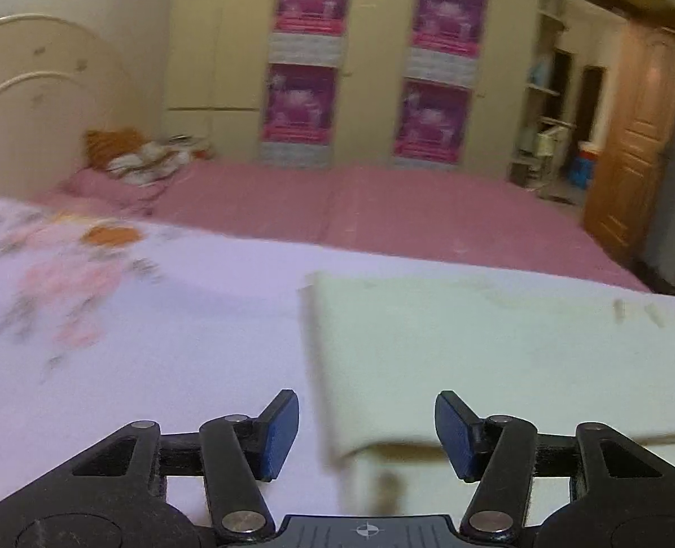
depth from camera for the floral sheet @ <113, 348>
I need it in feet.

0.7 ft

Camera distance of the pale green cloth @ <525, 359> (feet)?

0.8 ft

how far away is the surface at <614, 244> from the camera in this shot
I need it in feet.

8.9 ft

